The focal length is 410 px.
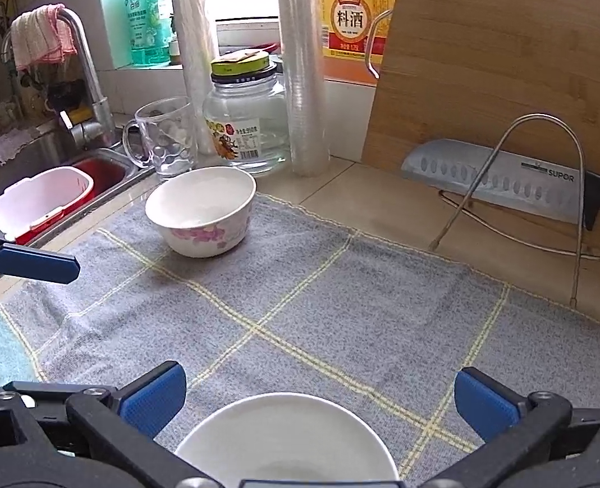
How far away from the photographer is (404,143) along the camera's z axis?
1.234ft

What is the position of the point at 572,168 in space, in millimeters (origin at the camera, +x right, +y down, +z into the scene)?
(214, -63, 275)

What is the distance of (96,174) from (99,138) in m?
0.106

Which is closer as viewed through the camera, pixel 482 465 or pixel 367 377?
pixel 482 465

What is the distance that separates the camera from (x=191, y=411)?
26.5 cm

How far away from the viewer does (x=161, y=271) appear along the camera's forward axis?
0.386m

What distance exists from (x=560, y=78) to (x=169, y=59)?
0.695 metres

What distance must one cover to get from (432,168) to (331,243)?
0.117 metres

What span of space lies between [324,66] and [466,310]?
343 mm

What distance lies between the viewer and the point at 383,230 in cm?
40.9

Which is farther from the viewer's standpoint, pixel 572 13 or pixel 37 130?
pixel 37 130

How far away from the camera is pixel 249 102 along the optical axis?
1.558 feet

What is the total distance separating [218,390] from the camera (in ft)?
0.909

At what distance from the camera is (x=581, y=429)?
67 mm

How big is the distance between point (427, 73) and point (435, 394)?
0.903ft

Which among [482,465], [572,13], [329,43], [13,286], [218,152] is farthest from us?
[218,152]

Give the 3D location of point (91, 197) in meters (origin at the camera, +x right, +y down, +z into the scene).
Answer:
(-0.305, -0.072, 0.557)

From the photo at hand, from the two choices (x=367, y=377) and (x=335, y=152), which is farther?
(x=335, y=152)

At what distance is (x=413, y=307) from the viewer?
1.052 feet

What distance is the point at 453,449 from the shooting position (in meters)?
0.223

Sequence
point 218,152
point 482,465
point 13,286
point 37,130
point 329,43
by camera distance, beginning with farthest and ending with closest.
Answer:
point 37,130 > point 218,152 > point 329,43 > point 13,286 > point 482,465

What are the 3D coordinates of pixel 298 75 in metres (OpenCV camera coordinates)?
(-0.003, -0.190, 0.444)

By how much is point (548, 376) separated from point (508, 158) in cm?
17.6
